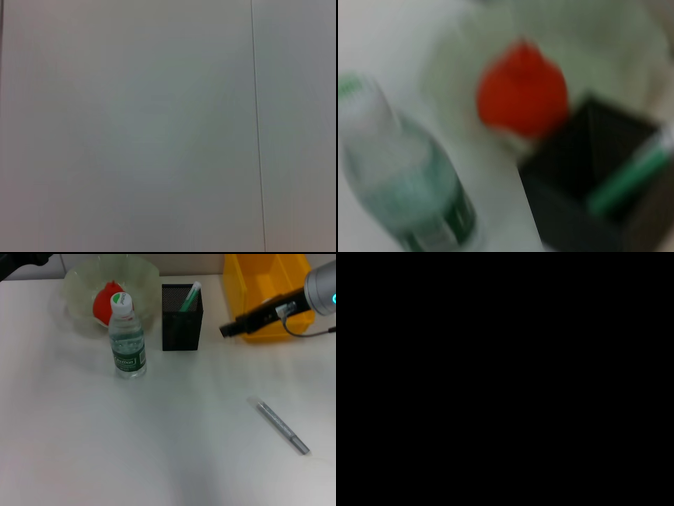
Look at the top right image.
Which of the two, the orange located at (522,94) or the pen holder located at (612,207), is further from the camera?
The orange sits farther back.

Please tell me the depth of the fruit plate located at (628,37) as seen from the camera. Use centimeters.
Its depth is about 41.9 cm.

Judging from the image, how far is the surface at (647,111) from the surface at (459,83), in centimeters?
roughly 16.9 cm

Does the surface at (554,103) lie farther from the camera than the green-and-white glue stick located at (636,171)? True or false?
True.

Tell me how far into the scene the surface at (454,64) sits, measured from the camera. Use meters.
Estimated at 0.440 m.

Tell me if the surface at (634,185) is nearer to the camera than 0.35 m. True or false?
True.

